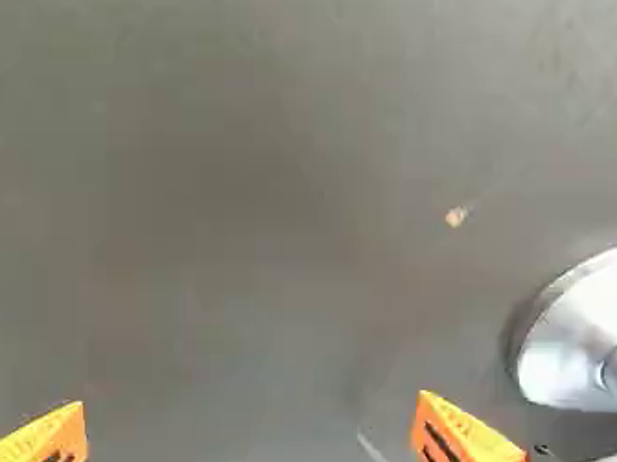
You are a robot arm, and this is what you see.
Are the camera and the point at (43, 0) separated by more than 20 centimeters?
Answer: no
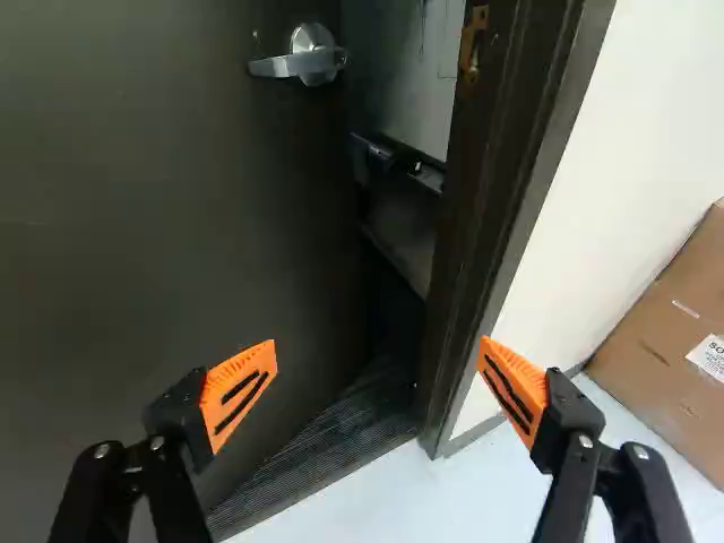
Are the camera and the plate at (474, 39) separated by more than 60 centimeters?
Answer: no
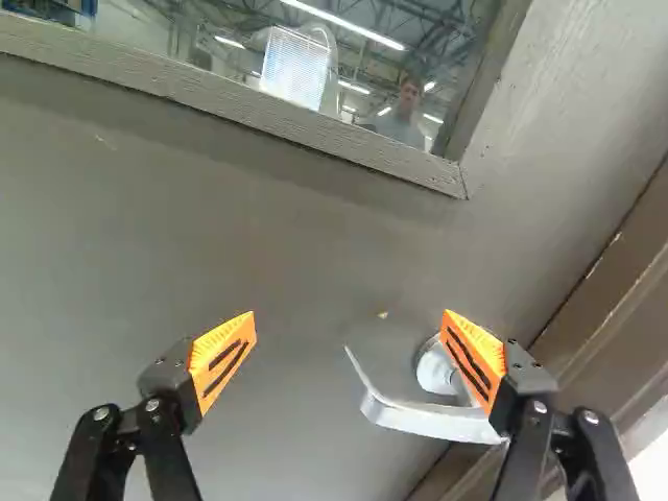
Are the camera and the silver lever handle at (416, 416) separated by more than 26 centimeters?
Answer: no
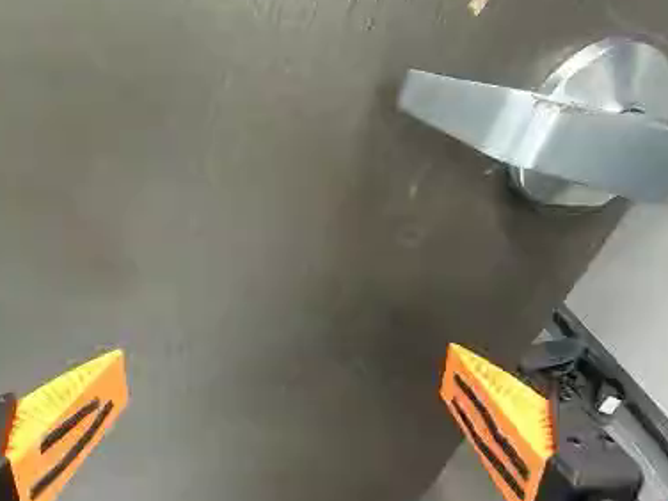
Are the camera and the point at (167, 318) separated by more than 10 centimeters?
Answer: yes
